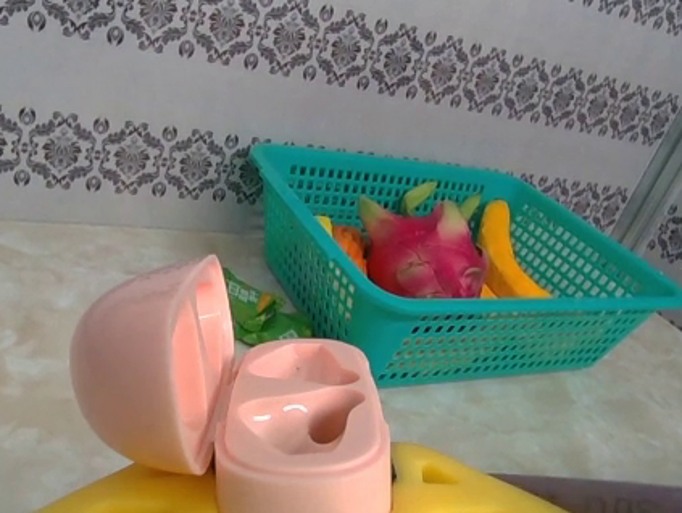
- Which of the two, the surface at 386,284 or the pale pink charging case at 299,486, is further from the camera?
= surface at 386,284
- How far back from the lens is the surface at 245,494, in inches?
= 2.5
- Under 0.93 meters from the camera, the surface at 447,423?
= Yes
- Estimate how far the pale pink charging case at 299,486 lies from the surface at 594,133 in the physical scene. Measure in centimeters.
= 82.7
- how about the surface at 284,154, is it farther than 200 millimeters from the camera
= Yes
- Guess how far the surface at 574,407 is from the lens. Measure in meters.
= 0.564
